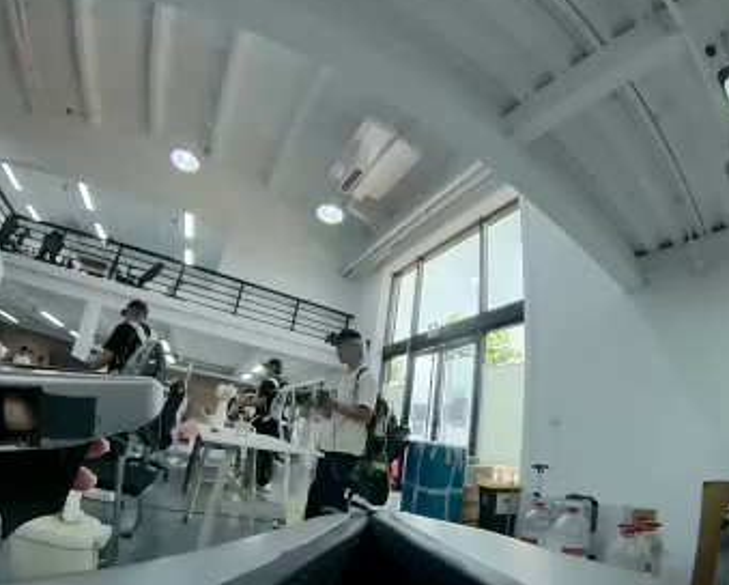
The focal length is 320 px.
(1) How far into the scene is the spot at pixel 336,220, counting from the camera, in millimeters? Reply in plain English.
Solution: The estimated depth of the spot at pixel 336,220 from the camera is 5878 mm.
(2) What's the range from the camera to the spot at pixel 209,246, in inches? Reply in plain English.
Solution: The spot at pixel 209,246 lies at roughly 254.0 in from the camera.
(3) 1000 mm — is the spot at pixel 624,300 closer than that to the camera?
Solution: nope
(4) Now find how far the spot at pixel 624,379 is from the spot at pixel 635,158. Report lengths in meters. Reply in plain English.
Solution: The 3D distance between the spot at pixel 635,158 and the spot at pixel 624,379 comes to 1.722 m.
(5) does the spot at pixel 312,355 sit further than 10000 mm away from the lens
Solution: nope
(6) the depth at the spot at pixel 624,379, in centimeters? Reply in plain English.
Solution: The camera is separated from the spot at pixel 624,379 by 217.1 cm.
